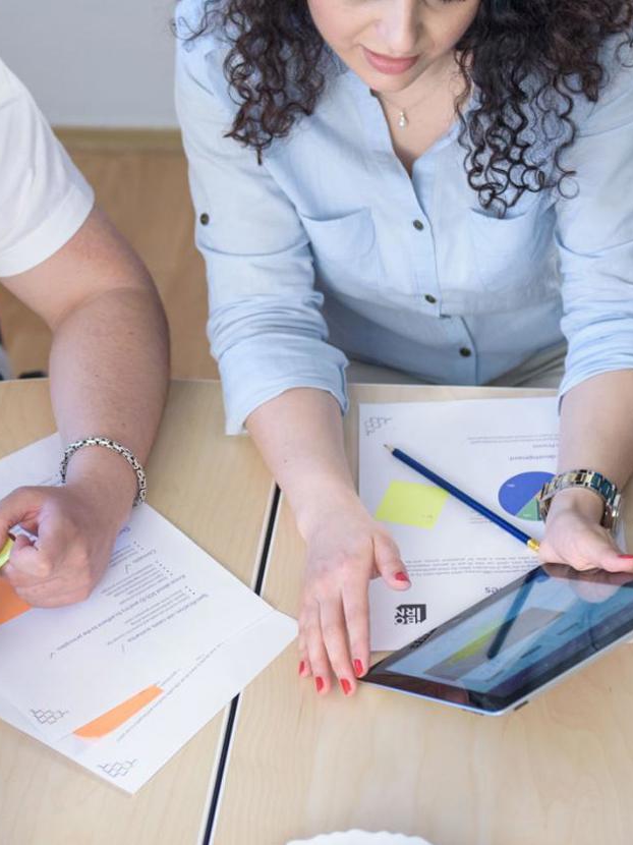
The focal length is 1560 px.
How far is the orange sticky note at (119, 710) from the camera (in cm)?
121.3
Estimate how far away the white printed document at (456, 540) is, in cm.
142.6
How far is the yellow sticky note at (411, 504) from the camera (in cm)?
141.2
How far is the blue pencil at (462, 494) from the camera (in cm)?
140.2
